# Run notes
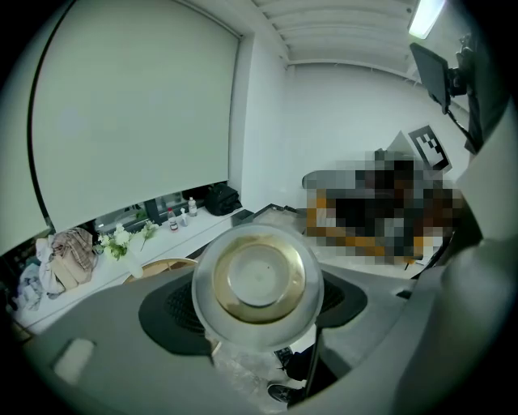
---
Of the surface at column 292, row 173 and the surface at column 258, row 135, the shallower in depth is the surface at column 258, row 135.
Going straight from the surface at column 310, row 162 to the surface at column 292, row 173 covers 0.37 metres.
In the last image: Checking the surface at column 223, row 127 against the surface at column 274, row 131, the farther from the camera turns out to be the surface at column 274, row 131.
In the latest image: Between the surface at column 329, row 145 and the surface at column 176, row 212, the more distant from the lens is the surface at column 329, row 145.
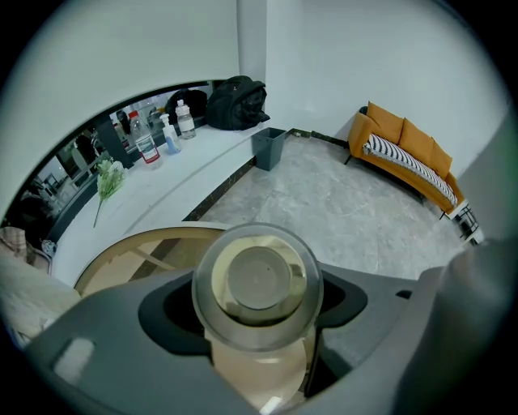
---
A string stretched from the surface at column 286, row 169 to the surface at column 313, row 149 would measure 0.67 metres.
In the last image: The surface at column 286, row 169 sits 1.05 metres from the camera.
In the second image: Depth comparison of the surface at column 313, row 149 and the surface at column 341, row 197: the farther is the surface at column 313, row 149.
